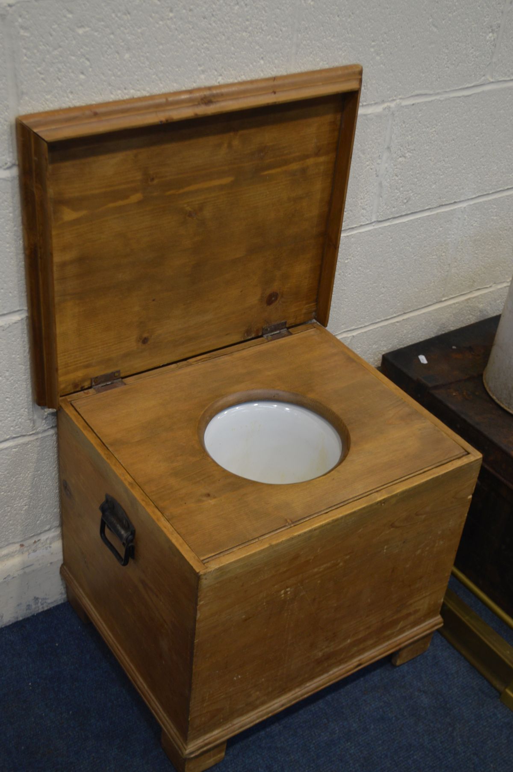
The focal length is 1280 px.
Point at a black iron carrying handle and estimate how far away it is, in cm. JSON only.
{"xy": [116, 528], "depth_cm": 167.6}
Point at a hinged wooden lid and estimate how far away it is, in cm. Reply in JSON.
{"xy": [182, 222], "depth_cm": 172.0}
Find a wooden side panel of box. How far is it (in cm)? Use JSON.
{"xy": [133, 588], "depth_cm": 173.1}
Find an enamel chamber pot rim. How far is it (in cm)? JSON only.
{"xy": [273, 436], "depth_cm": 186.2}
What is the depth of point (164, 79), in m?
1.610
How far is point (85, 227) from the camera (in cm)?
163.8
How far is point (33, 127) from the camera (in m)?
1.523
